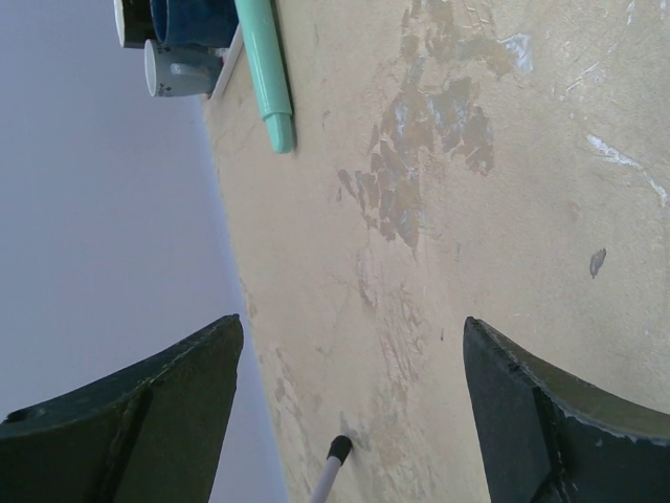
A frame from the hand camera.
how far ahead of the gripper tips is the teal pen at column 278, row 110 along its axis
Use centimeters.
~31.3 cm
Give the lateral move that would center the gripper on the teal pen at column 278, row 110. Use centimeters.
left: 8.5 cm
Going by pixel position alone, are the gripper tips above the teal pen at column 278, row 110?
no
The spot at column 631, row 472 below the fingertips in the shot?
yes
